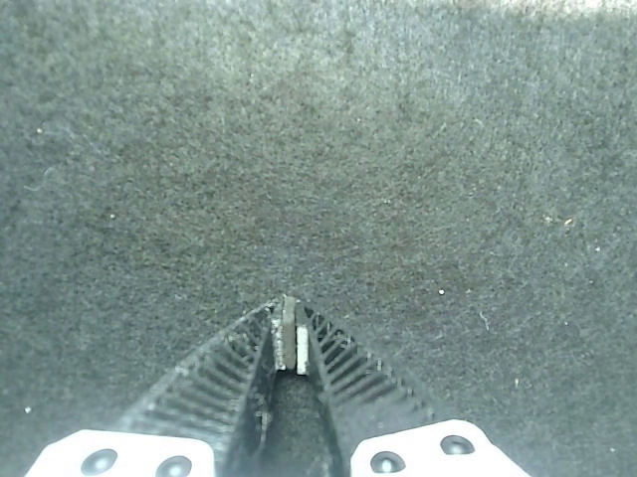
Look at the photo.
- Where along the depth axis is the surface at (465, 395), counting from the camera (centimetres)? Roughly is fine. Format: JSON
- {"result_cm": 13}
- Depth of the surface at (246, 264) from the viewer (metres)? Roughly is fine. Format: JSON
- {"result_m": 0.13}
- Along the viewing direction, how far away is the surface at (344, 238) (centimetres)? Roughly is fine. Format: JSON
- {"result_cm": 13}
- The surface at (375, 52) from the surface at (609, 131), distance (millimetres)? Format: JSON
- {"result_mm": 68}
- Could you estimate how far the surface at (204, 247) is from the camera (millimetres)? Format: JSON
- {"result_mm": 126}
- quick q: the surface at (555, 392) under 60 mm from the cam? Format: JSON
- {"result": false}
